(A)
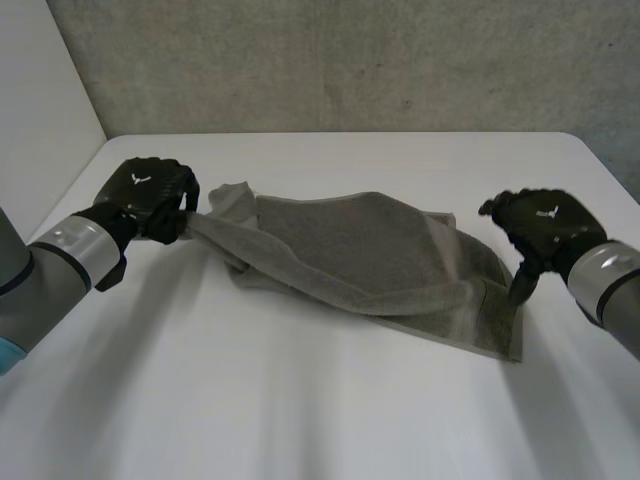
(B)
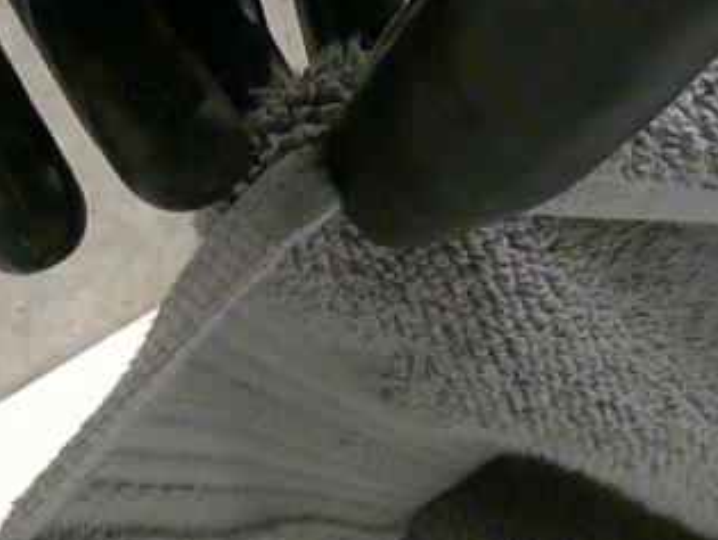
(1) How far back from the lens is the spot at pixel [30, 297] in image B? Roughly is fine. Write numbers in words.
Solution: Sixty-one centimetres
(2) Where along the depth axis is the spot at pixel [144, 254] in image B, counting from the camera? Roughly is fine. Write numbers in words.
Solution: Sixty-six centimetres
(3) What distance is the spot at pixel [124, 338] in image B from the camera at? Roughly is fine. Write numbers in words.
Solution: Sixty-three centimetres
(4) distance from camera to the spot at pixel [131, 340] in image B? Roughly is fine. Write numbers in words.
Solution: Sixty-two centimetres
